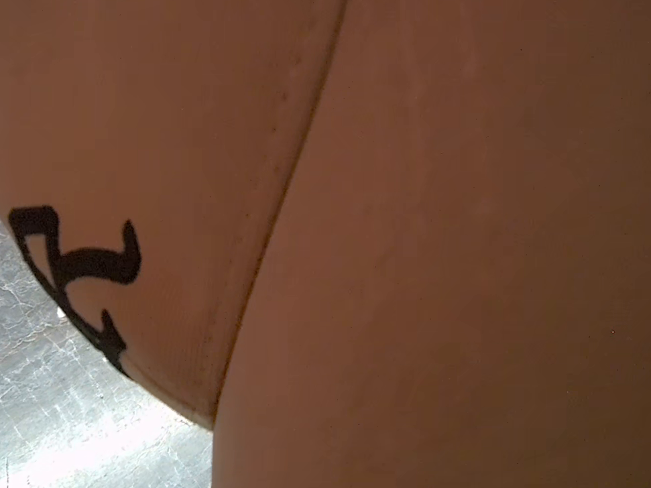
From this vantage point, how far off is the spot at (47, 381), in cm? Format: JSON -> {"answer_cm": 25.4}
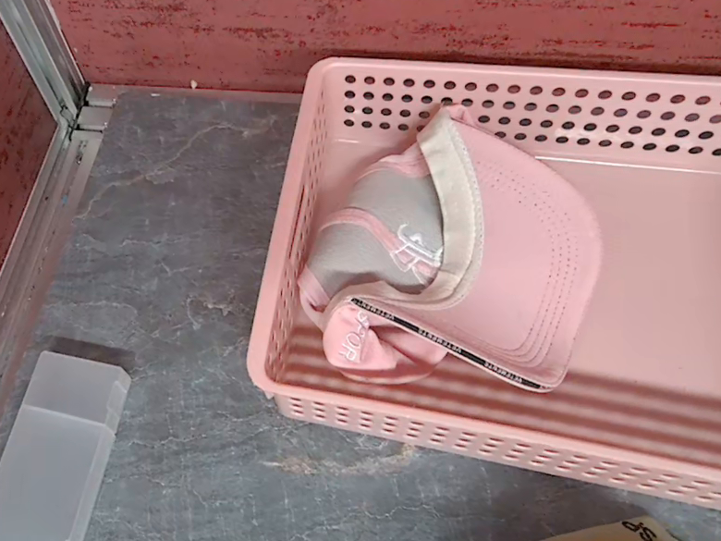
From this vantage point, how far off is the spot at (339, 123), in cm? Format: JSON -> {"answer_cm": 53.5}
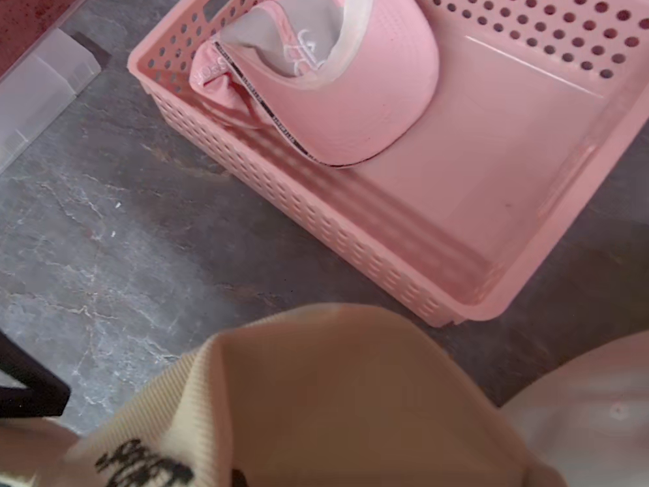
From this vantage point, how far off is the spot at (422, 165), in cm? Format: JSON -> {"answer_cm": 41.8}
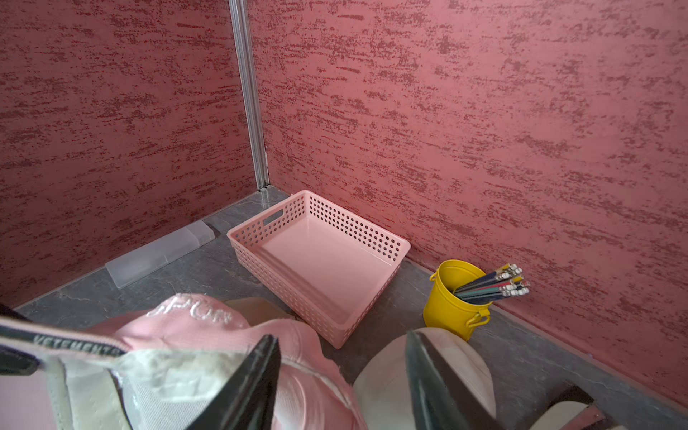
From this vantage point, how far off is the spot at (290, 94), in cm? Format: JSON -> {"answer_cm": 67.3}
